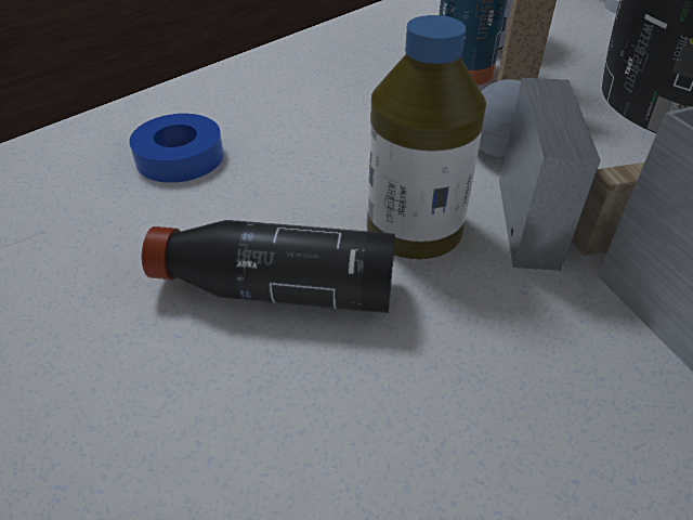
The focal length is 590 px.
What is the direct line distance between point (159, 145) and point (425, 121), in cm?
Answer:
Roughly 21.6cm
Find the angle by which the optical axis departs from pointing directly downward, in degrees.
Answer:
Roughly 47°
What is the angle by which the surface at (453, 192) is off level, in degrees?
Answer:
Roughly 90°
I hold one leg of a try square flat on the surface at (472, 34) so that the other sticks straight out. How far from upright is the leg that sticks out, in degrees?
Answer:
Roughly 90°
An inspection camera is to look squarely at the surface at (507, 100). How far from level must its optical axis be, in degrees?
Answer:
Roughly 56°
